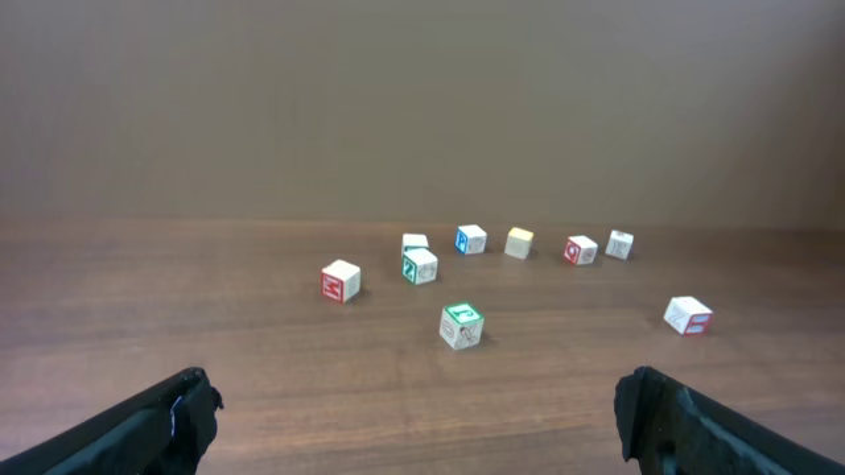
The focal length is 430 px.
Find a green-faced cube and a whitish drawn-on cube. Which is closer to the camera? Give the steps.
Green-faced cube: pixel (417, 259), depth ~ 49.3 cm
Whitish drawn-on cube: pixel (462, 318), depth ~ 40.1 cm
Compare the depths: 40.1 < 49.3
Closer: whitish drawn-on cube
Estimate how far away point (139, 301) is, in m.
0.416
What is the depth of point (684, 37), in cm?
61.0
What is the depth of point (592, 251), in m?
0.583
